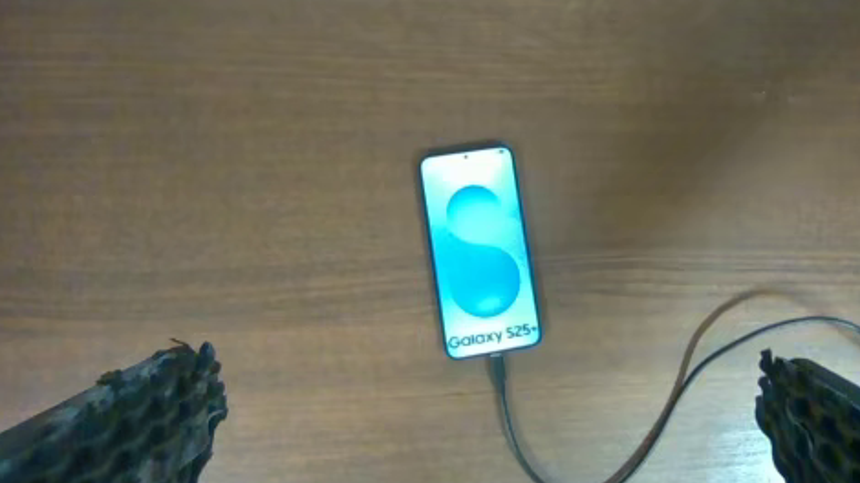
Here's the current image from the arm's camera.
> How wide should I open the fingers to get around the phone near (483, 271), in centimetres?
It measures about 7.4 cm.
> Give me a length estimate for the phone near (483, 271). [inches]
Around 6.2 in, longest side.
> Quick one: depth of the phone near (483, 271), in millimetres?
462 mm.
